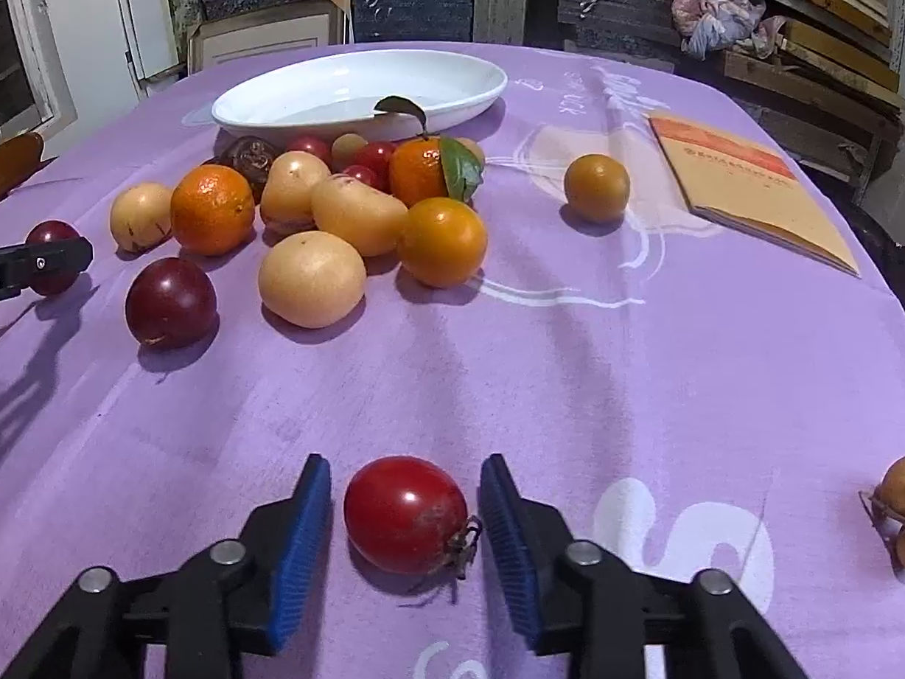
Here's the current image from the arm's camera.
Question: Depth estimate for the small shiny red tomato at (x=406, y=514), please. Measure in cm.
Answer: roughly 10.5 cm

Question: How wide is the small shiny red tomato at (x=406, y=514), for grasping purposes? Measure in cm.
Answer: roughly 3.3 cm

